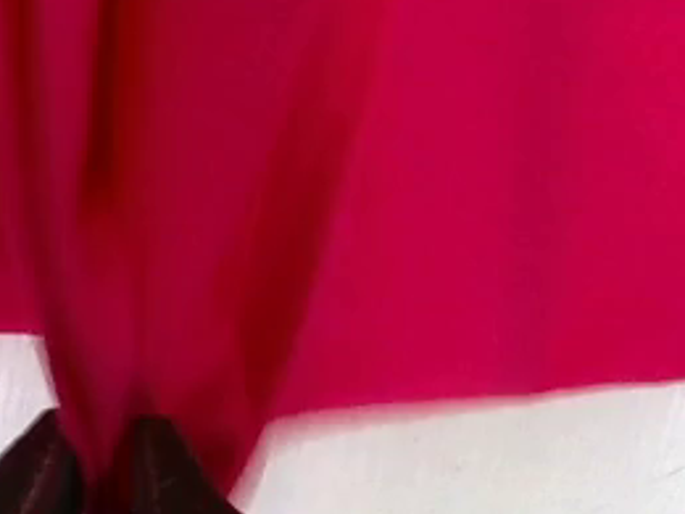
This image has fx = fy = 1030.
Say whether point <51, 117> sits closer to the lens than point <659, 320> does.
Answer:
Yes.
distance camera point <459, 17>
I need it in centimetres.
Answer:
20.6
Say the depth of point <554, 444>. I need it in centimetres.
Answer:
25.6
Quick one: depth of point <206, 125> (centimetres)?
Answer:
18.6
